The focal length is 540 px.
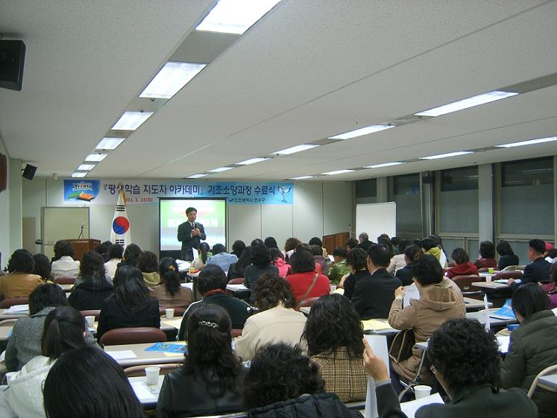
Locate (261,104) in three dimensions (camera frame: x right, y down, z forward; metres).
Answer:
(-0.17, -1.02, 5.26)

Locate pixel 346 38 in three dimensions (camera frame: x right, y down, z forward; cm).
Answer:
(42, -105, 332)

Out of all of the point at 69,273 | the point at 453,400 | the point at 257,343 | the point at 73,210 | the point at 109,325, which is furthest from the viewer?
the point at 73,210

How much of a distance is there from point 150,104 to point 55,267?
127 inches

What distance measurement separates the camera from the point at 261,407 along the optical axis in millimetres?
1420

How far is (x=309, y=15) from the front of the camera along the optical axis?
296cm

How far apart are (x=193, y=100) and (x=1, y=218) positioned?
458 cm

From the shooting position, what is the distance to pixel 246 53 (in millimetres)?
3621

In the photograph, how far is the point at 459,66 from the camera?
13.1ft

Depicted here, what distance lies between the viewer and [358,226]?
1470 centimetres

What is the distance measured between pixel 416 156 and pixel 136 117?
561cm

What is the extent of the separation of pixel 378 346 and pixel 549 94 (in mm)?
3764

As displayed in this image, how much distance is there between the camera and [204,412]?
235 cm

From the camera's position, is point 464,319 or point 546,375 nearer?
point 464,319

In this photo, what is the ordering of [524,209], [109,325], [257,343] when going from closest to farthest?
[257,343] → [109,325] → [524,209]

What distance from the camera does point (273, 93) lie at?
4781 mm

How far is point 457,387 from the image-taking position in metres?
2.06

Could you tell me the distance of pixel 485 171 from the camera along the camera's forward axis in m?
11.3

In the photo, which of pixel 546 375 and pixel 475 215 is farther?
pixel 475 215

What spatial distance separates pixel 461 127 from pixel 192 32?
4.44m

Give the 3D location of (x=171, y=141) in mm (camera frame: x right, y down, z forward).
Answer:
(-1505, -958, 7598)

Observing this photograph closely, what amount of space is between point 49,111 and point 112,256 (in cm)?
285

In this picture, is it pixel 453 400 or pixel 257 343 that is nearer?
pixel 453 400
